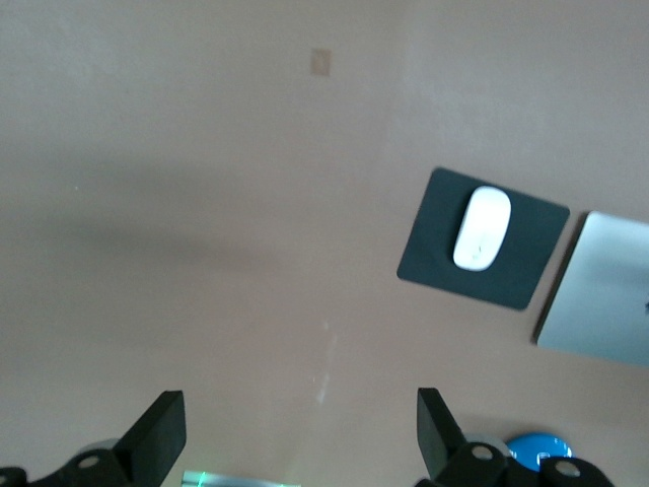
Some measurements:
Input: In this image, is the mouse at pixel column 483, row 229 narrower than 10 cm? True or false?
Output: True
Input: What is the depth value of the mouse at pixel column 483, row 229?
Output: Approximately 51.8 cm
